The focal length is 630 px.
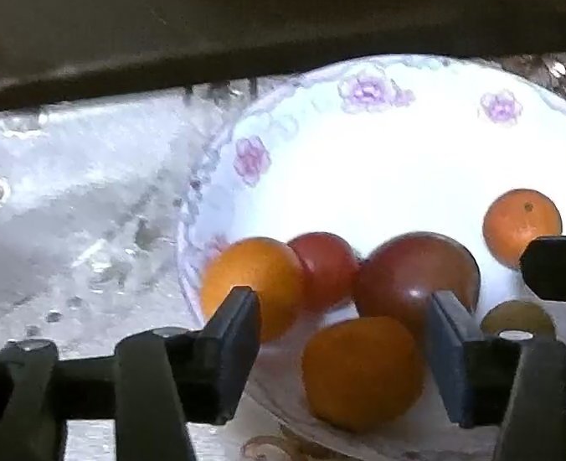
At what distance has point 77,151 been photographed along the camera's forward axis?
273mm

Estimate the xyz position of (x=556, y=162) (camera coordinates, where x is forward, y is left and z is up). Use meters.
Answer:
(0.242, -0.114, 0.027)

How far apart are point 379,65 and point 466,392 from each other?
0.19 m

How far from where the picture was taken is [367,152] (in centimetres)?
26.0

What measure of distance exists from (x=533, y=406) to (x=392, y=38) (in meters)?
0.26

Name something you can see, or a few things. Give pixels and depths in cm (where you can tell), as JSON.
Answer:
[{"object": "large dark red tomato", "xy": [415, 283]}, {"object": "smaller red tomato", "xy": [326, 269], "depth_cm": 20.1}, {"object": "orange", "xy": [361, 371], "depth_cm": 16.6}]

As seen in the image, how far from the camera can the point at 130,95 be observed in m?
0.29

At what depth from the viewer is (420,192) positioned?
0.25 metres

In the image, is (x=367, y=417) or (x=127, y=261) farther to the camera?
(x=127, y=261)

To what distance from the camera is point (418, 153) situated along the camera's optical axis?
0.851ft

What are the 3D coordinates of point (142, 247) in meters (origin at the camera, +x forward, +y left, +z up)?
(0.246, 0.056, -0.007)

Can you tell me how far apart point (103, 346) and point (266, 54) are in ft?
0.53

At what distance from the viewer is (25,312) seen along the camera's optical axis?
22.8cm

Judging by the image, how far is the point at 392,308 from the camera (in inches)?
7.28

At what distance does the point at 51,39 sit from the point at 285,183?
0.429 feet

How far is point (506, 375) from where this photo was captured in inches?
3.89

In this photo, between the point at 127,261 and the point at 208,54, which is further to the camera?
the point at 208,54
